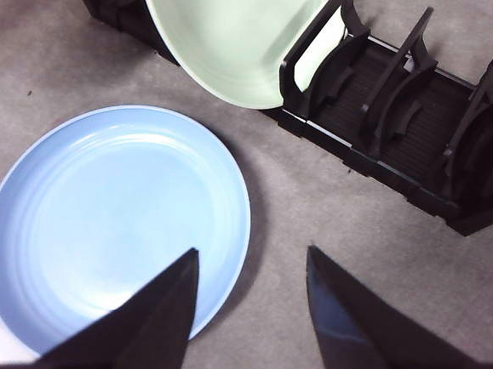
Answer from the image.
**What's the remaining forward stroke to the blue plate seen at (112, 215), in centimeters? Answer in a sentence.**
Moving straight along its axis, the tool tip reaches the level of the blue plate seen at (112, 215) after 17 centimeters.

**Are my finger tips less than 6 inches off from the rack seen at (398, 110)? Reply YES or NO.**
NO

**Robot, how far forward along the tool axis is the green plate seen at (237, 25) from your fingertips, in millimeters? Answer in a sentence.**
Moving straight along its axis, the tool tip reaches the level of the green plate seen at (237, 25) after 219 millimeters.

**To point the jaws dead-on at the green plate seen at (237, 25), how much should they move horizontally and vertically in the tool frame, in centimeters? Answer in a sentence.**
The alignment correction needed for the green plate seen at (237, 25) in the gripper's own frame is 1 centimeter left and 7 centimeters up.

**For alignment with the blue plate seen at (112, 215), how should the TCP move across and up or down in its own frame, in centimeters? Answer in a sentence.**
In gripper coordinates, pointing the fingers straight at the blue plate seen at (112, 215) calls for a shift of 11 centimeters left and 8 centimeters down.

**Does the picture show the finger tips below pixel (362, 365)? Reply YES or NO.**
NO.

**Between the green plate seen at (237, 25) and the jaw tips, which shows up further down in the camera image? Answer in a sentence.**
The jaw tips are further down in the camera image.

